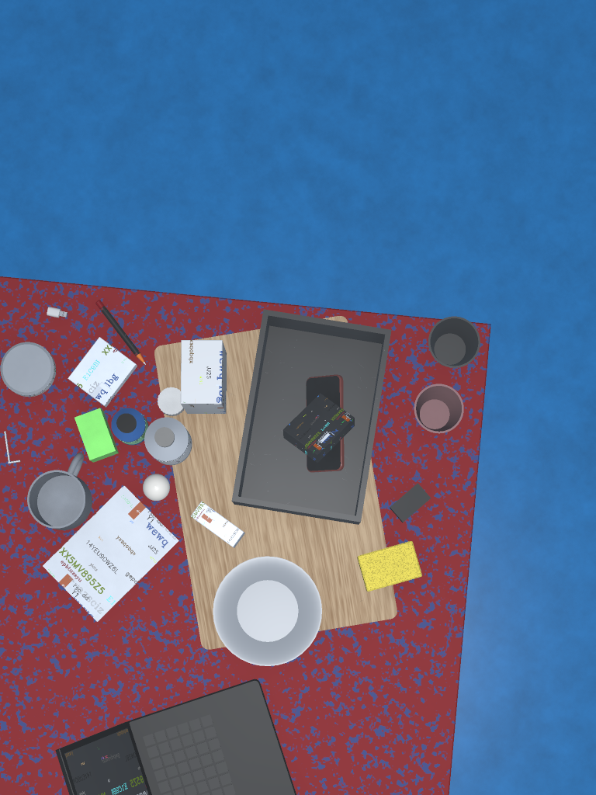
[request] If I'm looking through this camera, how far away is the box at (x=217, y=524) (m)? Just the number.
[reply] 3.00
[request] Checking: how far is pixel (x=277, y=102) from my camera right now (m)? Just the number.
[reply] 4.08
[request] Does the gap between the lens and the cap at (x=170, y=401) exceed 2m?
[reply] yes
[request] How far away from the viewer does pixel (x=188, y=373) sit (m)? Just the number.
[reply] 2.92
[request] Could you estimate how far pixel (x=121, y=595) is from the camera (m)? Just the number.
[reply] 3.05
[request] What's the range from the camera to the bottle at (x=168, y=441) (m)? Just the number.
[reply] 2.94
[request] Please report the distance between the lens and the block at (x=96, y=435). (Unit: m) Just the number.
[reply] 3.03
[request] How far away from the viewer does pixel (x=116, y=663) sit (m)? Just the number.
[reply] 3.05
